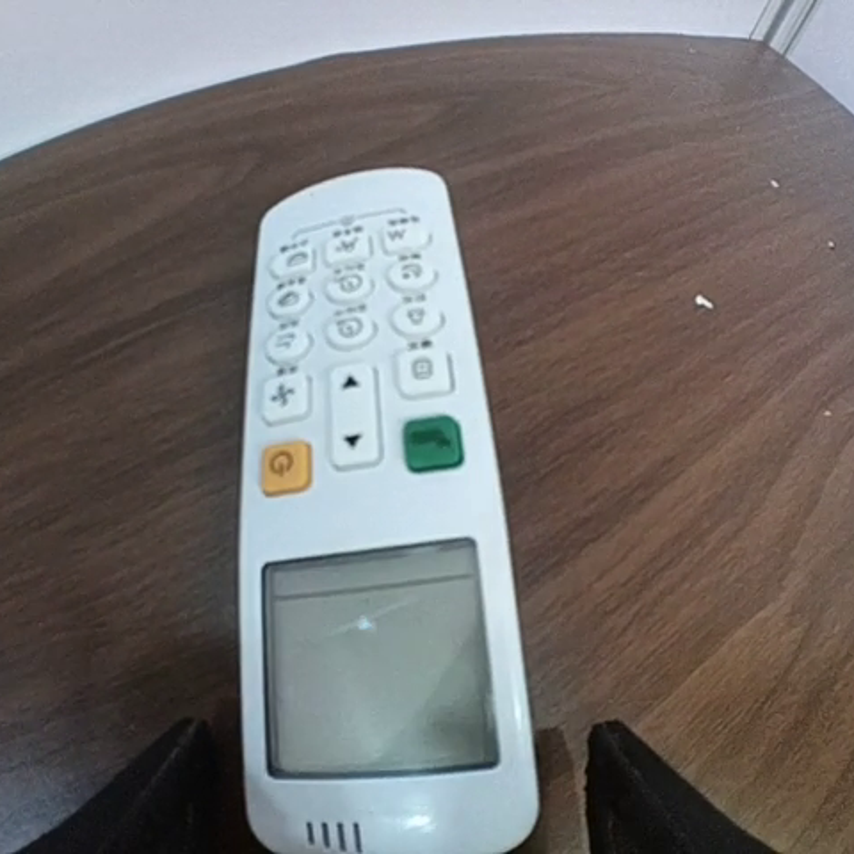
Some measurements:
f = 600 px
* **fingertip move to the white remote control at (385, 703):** 0 centimeters left / 2 centimeters up / 0 centimeters back
